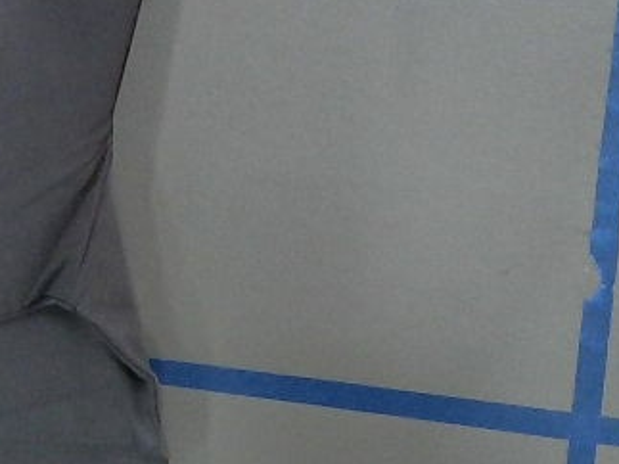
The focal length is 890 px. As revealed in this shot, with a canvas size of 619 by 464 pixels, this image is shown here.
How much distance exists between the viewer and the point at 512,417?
1.078ft

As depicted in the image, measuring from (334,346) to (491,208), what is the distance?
0.08 m

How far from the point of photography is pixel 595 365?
325 mm

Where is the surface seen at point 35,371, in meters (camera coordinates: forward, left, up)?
(0.340, 0.105, -0.053)

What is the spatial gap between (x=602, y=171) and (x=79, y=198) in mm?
193

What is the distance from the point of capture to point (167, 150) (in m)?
0.33

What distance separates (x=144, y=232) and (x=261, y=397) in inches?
2.99

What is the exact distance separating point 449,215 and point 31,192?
15.8 cm

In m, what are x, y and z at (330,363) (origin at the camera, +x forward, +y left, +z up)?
(0.333, -0.008, -0.048)

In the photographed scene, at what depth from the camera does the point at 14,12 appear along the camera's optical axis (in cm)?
33.4

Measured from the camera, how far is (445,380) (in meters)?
0.33

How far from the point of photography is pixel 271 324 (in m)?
0.33

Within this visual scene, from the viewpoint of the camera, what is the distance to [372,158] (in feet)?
1.07

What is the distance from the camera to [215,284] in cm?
33.5

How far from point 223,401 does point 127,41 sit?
0.14 m

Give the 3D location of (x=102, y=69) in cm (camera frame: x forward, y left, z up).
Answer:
(33.2, 7.9, 6.2)

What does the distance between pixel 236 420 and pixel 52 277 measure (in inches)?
3.48

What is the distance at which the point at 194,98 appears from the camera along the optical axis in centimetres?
33.1
